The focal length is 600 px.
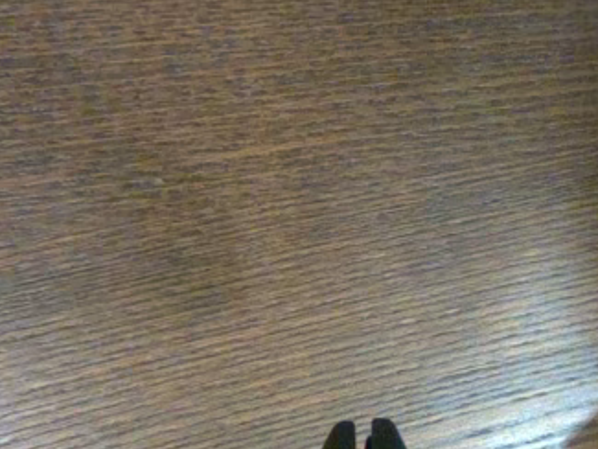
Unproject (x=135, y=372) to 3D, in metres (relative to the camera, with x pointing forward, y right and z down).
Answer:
(0.123, -0.032, 0.030)

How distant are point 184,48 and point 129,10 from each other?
11mm

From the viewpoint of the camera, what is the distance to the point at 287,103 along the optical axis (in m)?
0.119

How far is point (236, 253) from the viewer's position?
12.2 cm

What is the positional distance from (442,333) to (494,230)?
25 mm

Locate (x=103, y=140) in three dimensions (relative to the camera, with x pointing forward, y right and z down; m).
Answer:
(0.116, -0.036, -0.015)

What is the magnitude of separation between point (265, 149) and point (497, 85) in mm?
50

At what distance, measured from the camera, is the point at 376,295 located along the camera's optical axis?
0.126 metres

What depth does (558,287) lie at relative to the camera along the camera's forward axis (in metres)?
0.130

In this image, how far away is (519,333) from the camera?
0.131m

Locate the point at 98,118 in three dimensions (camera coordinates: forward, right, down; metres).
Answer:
(0.116, -0.037, -0.019)

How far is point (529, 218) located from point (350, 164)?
4.2 cm

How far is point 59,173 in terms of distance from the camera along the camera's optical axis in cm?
11.6

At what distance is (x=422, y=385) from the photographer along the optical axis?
0.426 feet

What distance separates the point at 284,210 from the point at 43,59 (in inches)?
2.01

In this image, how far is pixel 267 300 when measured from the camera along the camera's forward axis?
0.406 feet

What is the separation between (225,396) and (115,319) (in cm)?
2.7

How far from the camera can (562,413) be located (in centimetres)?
13.5
